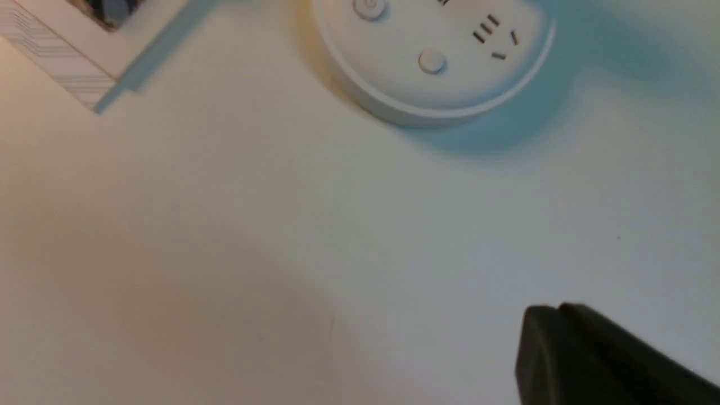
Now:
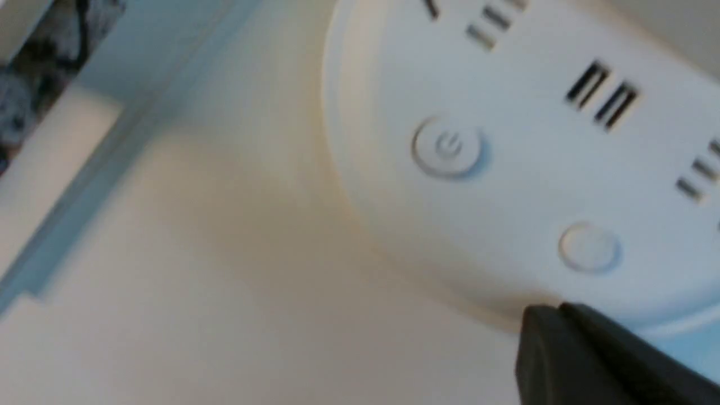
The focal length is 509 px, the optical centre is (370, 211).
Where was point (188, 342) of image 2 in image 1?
[224, 124]
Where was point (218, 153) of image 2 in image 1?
[247, 20]
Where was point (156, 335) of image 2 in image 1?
[205, 118]
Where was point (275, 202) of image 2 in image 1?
[277, 50]
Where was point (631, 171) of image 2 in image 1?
[453, 26]
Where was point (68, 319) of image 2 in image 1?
[154, 105]
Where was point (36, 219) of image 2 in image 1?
[141, 45]
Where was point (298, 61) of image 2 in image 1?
out of view
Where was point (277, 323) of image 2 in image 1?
[275, 117]
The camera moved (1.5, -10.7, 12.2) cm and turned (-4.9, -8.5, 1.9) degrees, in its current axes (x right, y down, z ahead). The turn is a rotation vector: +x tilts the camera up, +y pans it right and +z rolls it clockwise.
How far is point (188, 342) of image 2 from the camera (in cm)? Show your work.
In image 1: (224, 124)
Lens distortion: small
Corrected for the turn = (224, 124) rotated by (4.9, 8.5, -1.9) degrees = (298, 85)
Disparity in y = 85 − 342 = -257 px
Pixels from centre = 85 − 211 = -126 px
Depth = (focal length × move down − pixels from centre × move ahead) / disparity = (509 × (-10.7) − (-126) × 12.2) / (-257) = (-5446.3 − (-1537.2)) / (-257) = -3909.1 / (-257) = 15.2 cm
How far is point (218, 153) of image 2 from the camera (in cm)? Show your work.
In image 1: (247, 20)
Lens distortion: small
Corrected for the turn = (247, 20) rotated by (4.9, 8.5, -1.9) degrees = (315, -23)
Disparity in y = -23 − 153 = -176 px
Pixels from centre = -23 − 211 = -234 px
Depth = (focal length × move down − pixels from centre × move ahead) / disparity = (509 × (-10.7) − (-234) × 12.2) / (-176) = (-5446.3 − (-2854.8)) / (-176) = -2591.5 / (-176) = 14.7 cm
